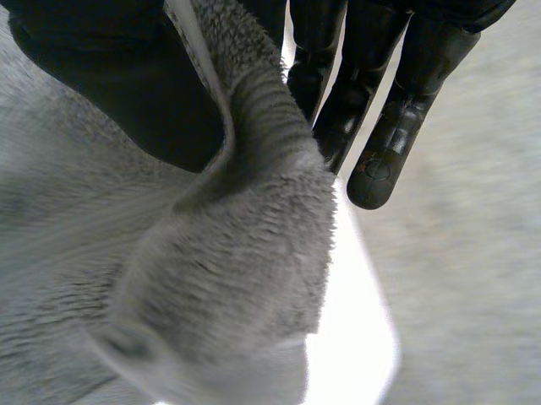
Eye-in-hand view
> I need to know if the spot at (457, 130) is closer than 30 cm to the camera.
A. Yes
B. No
B
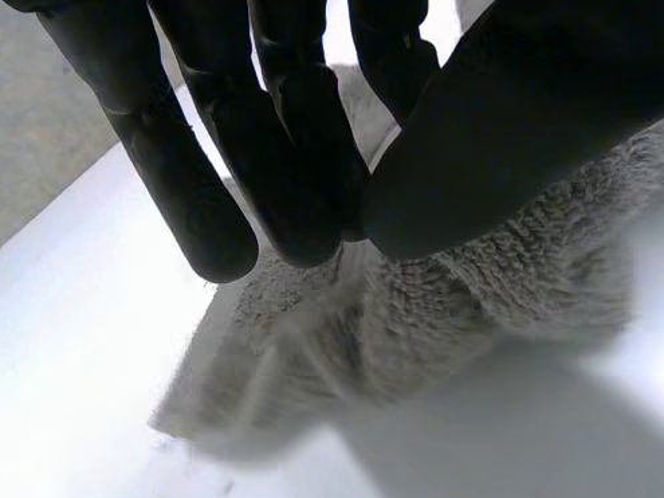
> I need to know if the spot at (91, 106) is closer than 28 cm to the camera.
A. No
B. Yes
A
